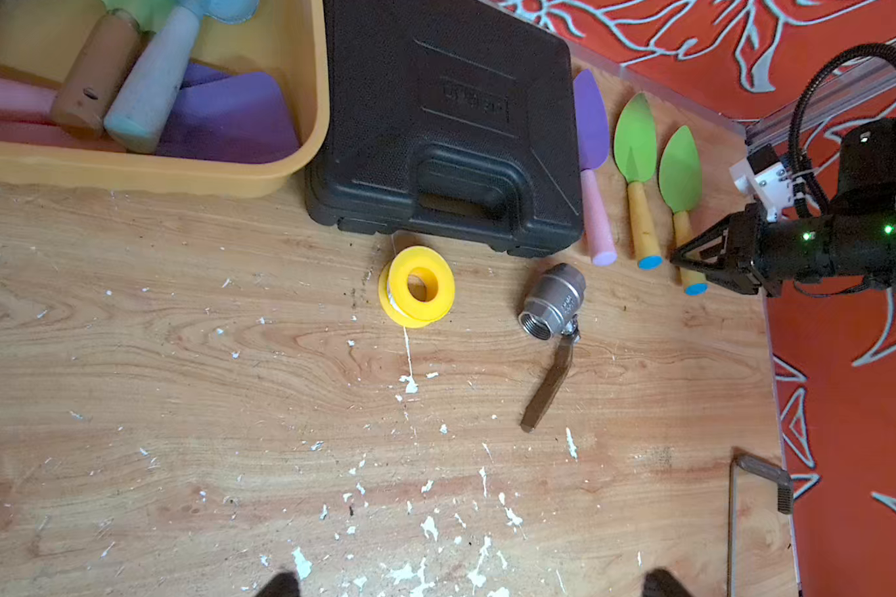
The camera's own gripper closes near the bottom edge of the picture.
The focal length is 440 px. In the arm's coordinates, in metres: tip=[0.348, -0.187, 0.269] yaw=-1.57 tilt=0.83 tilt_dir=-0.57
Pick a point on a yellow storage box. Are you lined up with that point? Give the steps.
Yellow storage box: pixel (103, 166)
Spot straight below the gripper: (288, 489)
Gap right in the image ≈ -0.110 m
Gap up in the image ≈ 0.158 m
Image right, in the arm's axes = (cos(yaw), sin(yaw)) = (cos(-1.57), sin(-1.57)) = (0.001, -1.000)
Image up, in the arm's axes = (-sin(yaw), cos(yaw)) = (1.000, 0.001)
Move = gap right × image right + gap up × image up = -0.110 × (0.001, -1.000) + 0.158 × (1.000, 0.001) = (0.158, 0.110) m
Target = tip + move = (0.348, -0.187) + (0.158, 0.110) = (0.506, -0.077) m
Distance to move = √(0.158² + 0.110²) = 0.193 m
Lined up (within 0.02 m)? 0.193 ≥ 0.02, so no
